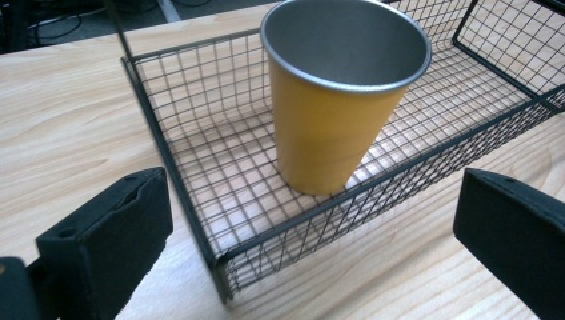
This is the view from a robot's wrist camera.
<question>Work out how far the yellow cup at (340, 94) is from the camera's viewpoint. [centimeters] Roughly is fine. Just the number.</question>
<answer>12</answer>
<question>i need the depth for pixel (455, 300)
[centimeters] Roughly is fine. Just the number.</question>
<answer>18</answer>
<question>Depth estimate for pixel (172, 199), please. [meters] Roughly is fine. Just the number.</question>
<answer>0.21</answer>
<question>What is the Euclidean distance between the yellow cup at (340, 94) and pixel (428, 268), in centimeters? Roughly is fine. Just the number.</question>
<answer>14</answer>
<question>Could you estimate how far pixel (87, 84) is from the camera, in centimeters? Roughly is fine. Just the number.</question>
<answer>27</answer>
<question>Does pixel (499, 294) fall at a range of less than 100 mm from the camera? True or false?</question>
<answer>False.</answer>
